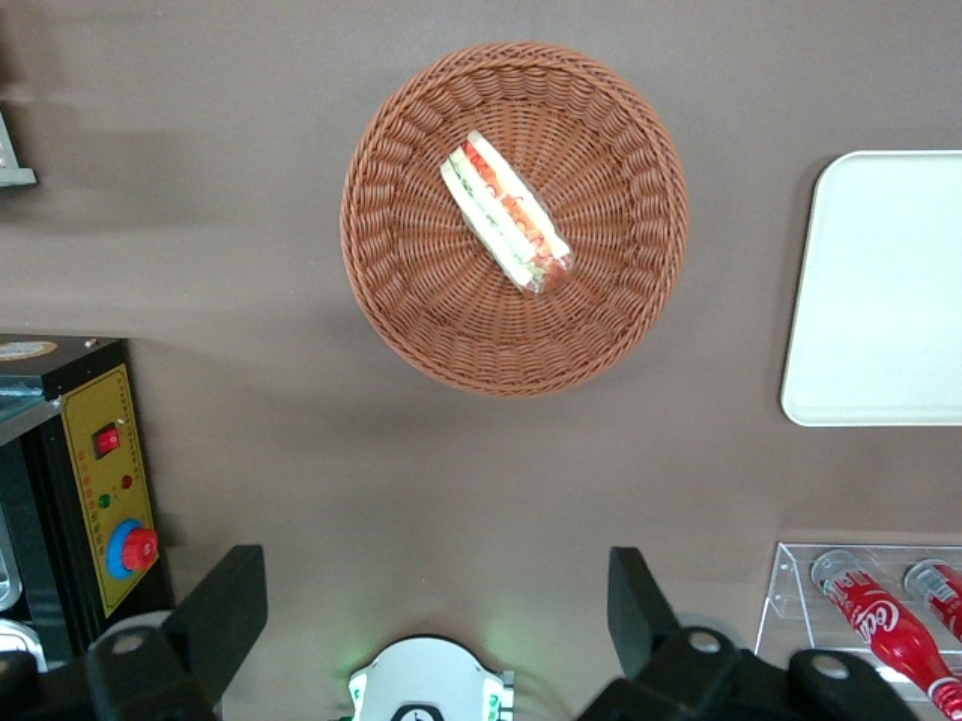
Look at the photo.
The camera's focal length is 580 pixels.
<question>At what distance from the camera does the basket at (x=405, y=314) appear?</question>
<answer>53.9 cm</answer>
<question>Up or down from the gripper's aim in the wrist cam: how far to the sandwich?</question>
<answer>12.5 cm up</answer>
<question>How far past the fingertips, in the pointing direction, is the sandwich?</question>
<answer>30.9 cm</answer>
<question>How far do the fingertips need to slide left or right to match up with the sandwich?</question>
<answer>3.0 cm to the right</answer>
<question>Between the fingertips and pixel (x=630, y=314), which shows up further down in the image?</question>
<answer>the fingertips</answer>
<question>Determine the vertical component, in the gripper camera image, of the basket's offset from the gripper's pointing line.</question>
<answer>3.8 cm up</answer>
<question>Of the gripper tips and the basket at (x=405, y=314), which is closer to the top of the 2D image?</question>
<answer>the basket at (x=405, y=314)</answer>
